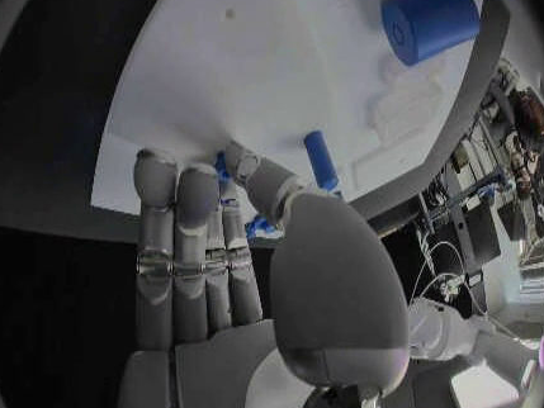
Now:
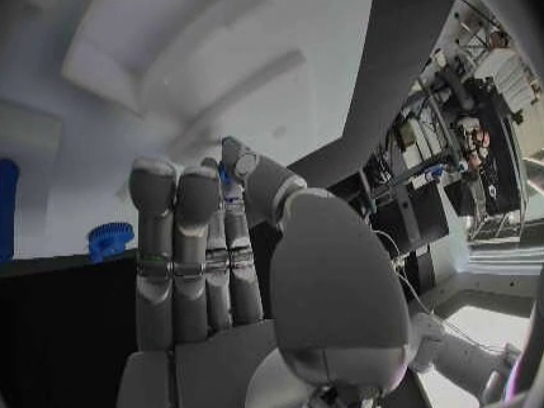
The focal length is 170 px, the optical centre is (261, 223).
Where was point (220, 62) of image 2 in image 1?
[399, 128]
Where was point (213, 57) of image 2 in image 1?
[399, 125]
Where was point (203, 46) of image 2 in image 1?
[399, 121]
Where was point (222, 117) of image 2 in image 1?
[387, 151]
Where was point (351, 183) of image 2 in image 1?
[410, 205]
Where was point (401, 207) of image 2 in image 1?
[457, 229]
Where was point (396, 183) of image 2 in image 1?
[451, 204]
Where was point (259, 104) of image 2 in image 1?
[401, 147]
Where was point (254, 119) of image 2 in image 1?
[394, 154]
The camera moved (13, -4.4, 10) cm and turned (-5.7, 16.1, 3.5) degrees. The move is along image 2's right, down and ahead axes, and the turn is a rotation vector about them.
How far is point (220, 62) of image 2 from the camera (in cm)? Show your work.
Match in image 1: (399, 128)
Lens distortion: too large to triangulate
Estimated depth ≈ 7.4 cm
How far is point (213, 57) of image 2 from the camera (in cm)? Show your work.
Match in image 1: (399, 125)
Lens distortion: too large to triangulate
Estimated depth ≈ 7.0 cm
